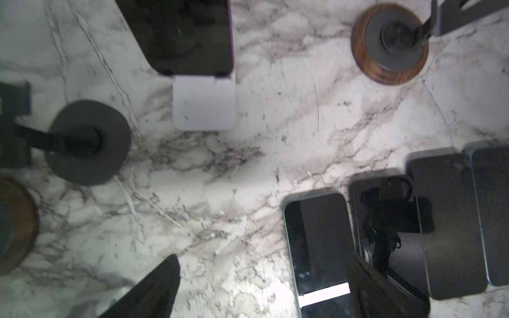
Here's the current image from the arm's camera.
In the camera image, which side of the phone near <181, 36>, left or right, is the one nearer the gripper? right
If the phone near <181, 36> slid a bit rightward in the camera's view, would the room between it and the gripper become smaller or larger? smaller
